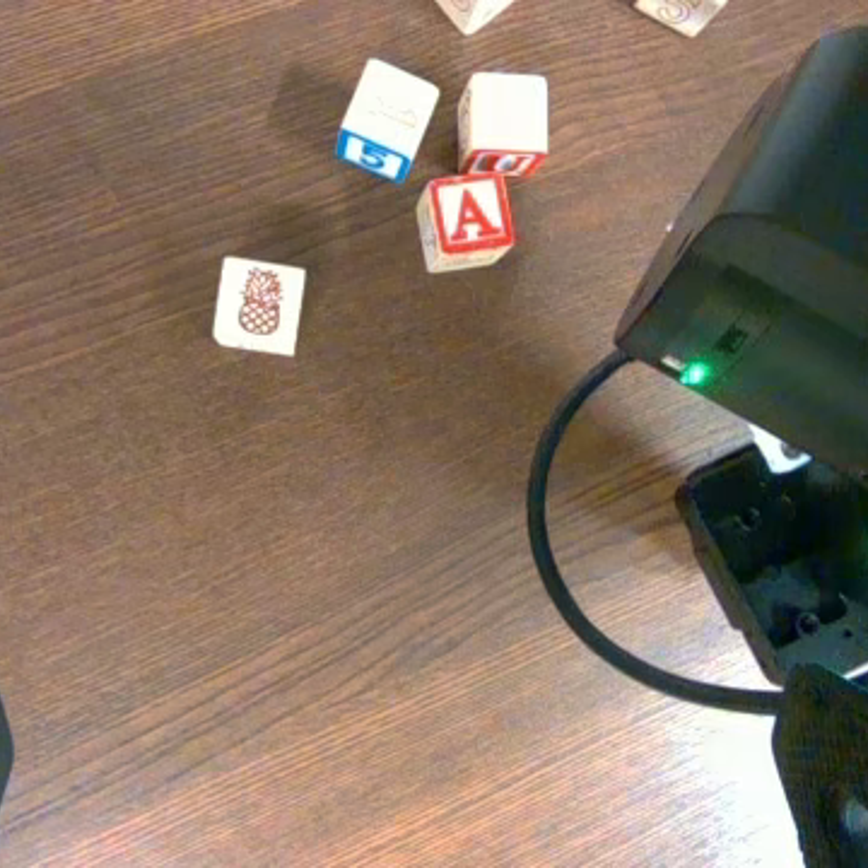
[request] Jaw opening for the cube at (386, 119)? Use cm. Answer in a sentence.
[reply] That'd be about 2.8 centimeters.
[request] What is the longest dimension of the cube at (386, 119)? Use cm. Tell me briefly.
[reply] Roughly 4.0 centimeters at its longest.
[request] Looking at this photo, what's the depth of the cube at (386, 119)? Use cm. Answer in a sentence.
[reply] The camera is 29.9 centimeters from the cube at (386, 119).
